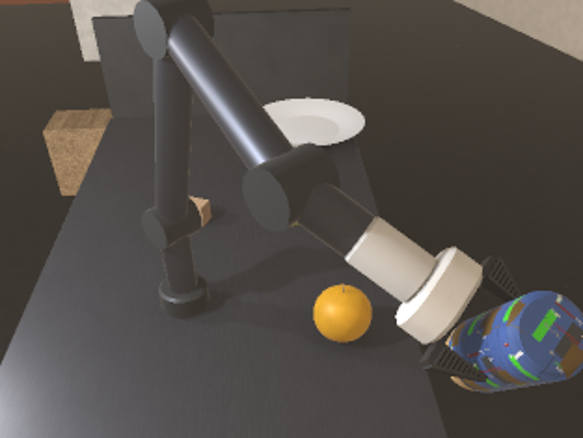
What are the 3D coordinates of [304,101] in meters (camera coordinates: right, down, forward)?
(0.032, -0.277, 1.496)

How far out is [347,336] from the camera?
781 millimetres

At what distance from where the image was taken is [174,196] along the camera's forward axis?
0.761m

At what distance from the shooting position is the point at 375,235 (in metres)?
0.477

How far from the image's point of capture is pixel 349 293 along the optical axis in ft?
2.592

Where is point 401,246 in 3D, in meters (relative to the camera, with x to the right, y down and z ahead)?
(0.087, 0.023, 0.478)

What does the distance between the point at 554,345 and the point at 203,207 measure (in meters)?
0.731

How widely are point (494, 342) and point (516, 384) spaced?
44 mm

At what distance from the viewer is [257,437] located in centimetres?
68.0

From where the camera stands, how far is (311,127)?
140.9cm

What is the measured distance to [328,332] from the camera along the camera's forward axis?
785 mm

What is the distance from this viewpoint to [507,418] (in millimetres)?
1503

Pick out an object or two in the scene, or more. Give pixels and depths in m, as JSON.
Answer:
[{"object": "plate", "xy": [315, 120], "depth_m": 1.444}, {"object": "jar", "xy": [524, 342], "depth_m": 0.424}]

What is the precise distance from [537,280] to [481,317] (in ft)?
5.407

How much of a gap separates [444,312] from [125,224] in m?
0.752
